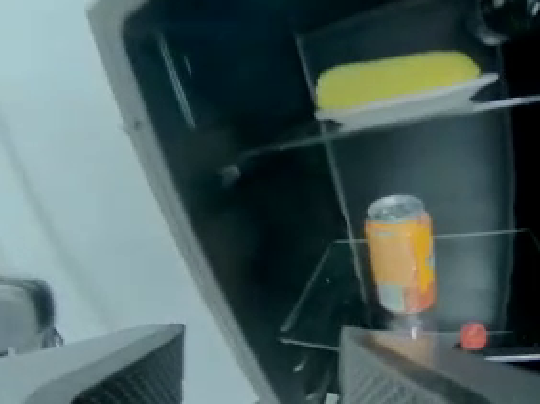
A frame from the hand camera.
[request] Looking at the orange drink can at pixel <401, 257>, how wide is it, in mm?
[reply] It measures about 65 millimeters.
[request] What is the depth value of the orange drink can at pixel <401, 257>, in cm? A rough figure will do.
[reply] 26 centimeters.
